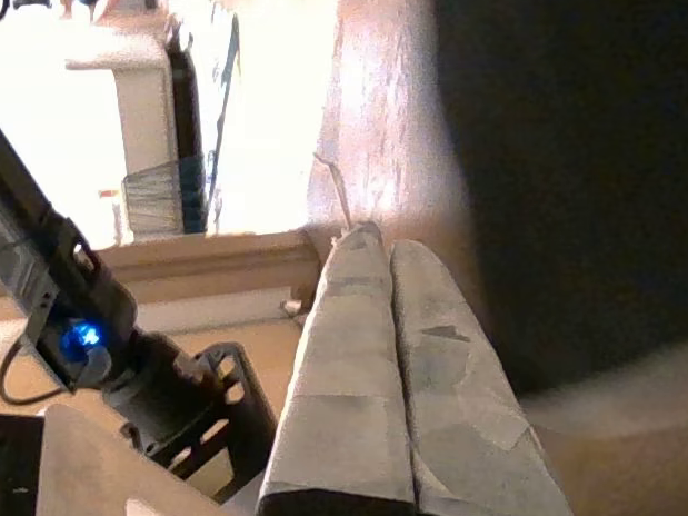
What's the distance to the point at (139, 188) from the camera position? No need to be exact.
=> The camera is 329 cm from the point at (139, 188).
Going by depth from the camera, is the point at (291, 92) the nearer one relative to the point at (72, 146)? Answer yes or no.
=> yes
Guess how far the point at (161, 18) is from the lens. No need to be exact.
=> Maybe 340 cm.
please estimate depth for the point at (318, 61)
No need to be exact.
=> 149 cm.
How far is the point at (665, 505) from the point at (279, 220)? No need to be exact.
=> 144 cm
